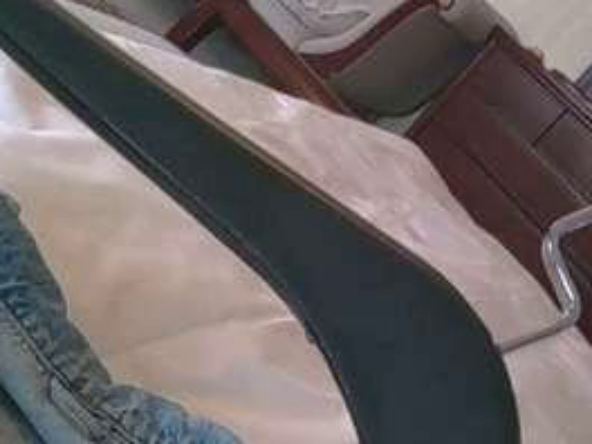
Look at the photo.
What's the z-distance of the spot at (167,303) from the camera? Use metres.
around 0.655m
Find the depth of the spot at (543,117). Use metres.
around 3.047m
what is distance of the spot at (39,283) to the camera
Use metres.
around 0.503m
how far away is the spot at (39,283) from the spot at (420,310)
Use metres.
around 0.351m
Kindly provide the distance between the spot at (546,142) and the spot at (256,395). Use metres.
around 2.597m
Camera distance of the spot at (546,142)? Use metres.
around 3.041m
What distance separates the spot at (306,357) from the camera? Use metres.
around 0.714m
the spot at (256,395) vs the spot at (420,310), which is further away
the spot at (256,395)
